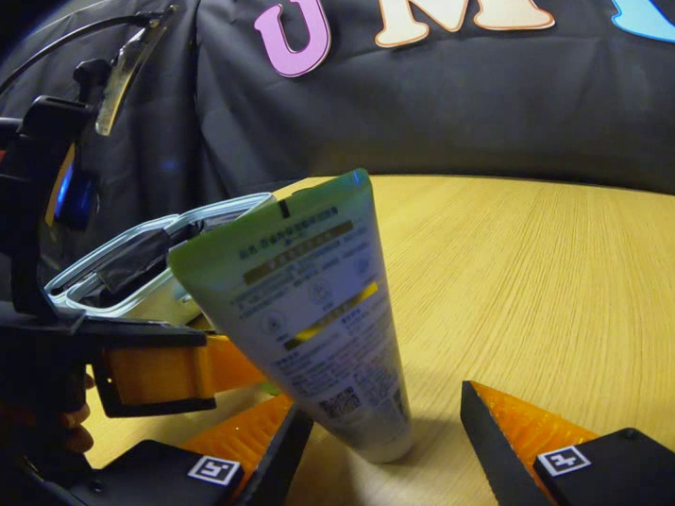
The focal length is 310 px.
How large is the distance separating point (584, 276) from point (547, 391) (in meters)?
0.153

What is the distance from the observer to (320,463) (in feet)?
0.478

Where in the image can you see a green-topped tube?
[309,309]

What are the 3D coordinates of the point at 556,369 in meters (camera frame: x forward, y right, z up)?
(0.153, 0.148, -0.092)

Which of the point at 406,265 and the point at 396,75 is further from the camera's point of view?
the point at 396,75

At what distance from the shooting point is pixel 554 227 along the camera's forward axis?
31.3cm

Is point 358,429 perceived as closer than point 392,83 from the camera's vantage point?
Yes

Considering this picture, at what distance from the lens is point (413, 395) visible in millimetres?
178

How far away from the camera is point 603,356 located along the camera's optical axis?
142mm

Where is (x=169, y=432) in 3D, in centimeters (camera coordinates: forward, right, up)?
(18.7, -15.6, -17.1)

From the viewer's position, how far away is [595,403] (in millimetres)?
115

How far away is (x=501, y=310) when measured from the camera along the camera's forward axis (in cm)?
22.5

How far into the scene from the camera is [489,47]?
0.379m

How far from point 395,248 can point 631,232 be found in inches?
12.71

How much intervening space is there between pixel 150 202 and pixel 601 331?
46.31 inches

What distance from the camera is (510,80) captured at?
1.302 feet

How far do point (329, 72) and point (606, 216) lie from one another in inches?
26.10

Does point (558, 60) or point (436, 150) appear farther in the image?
point (436, 150)
